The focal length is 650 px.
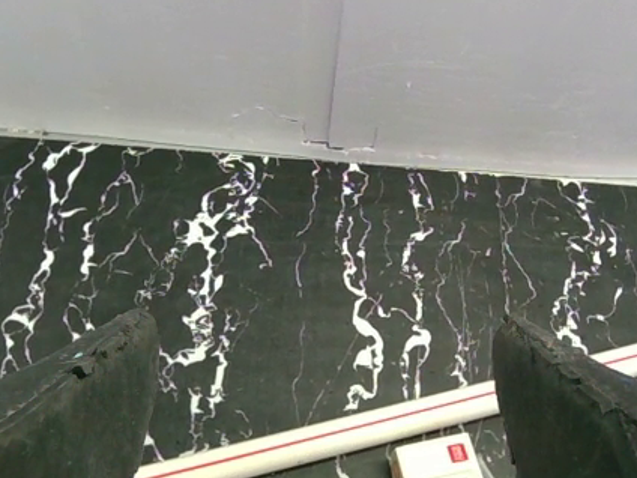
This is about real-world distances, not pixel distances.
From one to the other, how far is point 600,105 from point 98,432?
0.56m

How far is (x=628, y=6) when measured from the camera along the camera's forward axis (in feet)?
1.59

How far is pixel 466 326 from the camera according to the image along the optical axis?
0.53 metres

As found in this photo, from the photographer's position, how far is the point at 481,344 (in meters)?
0.52

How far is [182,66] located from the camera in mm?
558

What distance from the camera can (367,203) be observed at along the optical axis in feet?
1.96

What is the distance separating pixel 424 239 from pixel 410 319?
8.1 centimetres

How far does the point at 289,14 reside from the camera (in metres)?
0.51

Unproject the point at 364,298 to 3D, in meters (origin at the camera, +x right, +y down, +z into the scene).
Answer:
(0.039, 0.050, 0.544)

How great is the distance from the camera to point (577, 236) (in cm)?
58.6

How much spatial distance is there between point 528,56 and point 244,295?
304 mm

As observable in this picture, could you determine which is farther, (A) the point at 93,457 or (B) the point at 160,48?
(B) the point at 160,48

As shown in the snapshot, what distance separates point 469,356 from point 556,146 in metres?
0.23

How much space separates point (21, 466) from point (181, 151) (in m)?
0.56

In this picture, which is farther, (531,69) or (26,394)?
(531,69)

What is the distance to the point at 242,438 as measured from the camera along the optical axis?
47.6cm

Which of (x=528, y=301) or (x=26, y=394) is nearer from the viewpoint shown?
(x=26, y=394)

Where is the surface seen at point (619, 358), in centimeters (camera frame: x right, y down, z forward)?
(23.4, 9.3, 49.5)

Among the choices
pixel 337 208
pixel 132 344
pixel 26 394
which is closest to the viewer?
pixel 26 394

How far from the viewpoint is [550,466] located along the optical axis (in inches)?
4.29

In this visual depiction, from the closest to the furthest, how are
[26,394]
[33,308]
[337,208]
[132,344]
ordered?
[26,394] < [132,344] < [33,308] < [337,208]

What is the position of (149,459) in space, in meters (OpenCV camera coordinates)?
(-0.121, 0.159, 0.466)

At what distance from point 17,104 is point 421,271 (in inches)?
15.98
